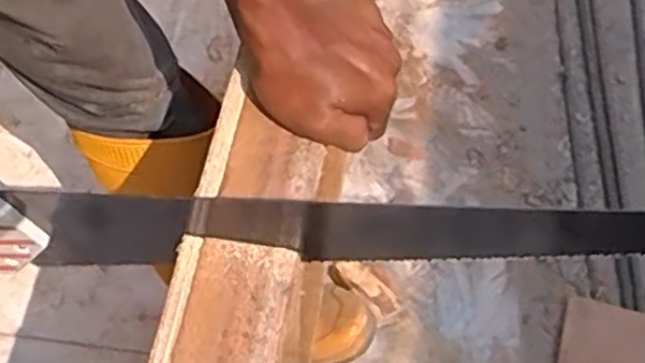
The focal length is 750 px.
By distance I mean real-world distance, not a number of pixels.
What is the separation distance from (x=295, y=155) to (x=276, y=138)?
0.053 ft

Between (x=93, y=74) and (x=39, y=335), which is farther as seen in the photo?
(x=39, y=335)

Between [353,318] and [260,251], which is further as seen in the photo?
[353,318]

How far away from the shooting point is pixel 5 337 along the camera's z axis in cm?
89.7

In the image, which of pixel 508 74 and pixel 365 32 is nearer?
pixel 365 32

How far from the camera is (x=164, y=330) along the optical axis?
40.2 cm

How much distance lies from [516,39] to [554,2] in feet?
0.338

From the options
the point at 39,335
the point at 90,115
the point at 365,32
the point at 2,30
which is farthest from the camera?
the point at 39,335

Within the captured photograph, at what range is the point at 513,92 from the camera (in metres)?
1.177

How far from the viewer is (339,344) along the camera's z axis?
80.5 cm

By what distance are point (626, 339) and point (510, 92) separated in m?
0.409

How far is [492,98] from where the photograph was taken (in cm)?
117.0

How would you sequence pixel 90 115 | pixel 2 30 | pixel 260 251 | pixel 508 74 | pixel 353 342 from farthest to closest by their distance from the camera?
1. pixel 508 74
2. pixel 353 342
3. pixel 90 115
4. pixel 2 30
5. pixel 260 251

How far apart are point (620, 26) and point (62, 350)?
998 millimetres

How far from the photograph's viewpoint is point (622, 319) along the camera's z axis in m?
0.978

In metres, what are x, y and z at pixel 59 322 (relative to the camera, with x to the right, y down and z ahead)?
(-0.327, 0.175, 0.912)

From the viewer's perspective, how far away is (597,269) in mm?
1015

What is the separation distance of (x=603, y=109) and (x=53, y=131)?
2.679 feet

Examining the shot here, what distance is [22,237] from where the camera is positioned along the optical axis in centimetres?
45.6

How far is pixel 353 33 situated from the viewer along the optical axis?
46.3 cm

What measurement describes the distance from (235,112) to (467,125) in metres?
0.729

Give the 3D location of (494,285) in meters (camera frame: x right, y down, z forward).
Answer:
(0.224, 0.136, 0.996)

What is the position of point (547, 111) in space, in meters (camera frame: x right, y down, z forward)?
(0.338, -0.105, 1.162)
